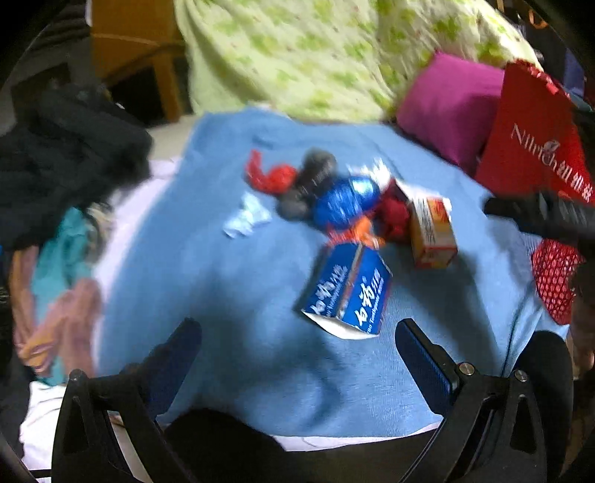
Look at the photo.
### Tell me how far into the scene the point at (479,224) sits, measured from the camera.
25.9 centimeters

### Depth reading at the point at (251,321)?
23.1 centimeters

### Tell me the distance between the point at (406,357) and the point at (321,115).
75.2 centimeters

